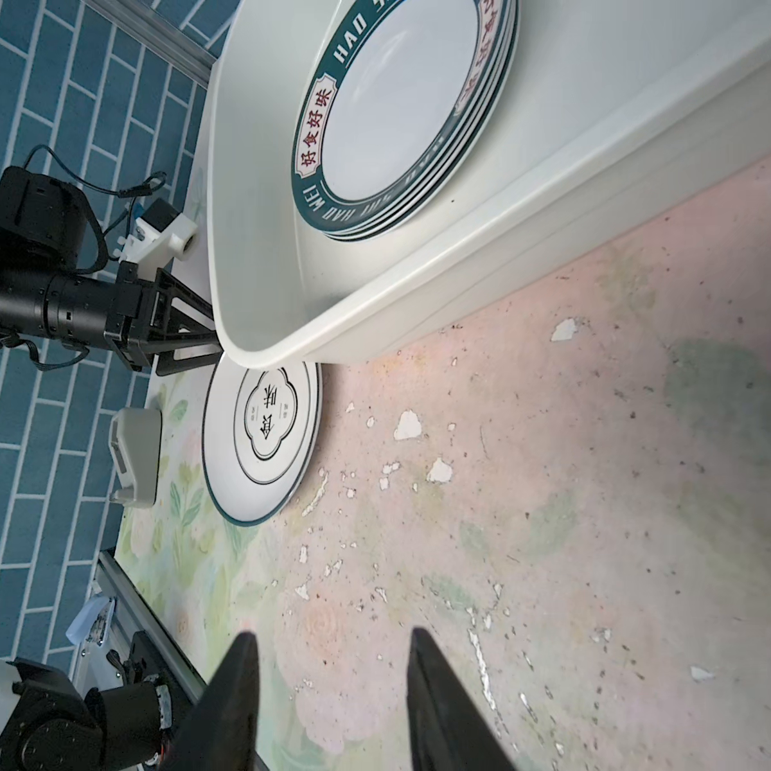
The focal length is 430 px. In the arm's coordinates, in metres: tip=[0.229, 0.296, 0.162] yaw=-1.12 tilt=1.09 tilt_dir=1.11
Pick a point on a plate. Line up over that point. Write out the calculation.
Plate: pixel (265, 405)
Going straight down, the gripper lands at: (583, 601)
Gap right in the picture ≈ -0.234 m
Gap up in the picture ≈ 0.137 m
Picture right, in the arm's axes = (cos(yaw), sin(yaw)) = (cos(-1.12), sin(-1.12)) = (0.436, -0.900)
Picture up, in the arm's axes = (-sin(yaw), cos(yaw)) = (0.900, 0.436)
Move = gap right × picture right + gap up × picture up = -0.234 × (0.436, -0.900) + 0.137 × (0.900, 0.436) = (0.021, 0.270) m
New position = tip + move = (0.229, 0.296) + (0.021, 0.270) = (0.250, 0.566) m
Length of the move = √(0.021² + 0.270²) = 0.271 m
Already lined up (within 0.02 m)? 0.271 ≥ 0.02, so no
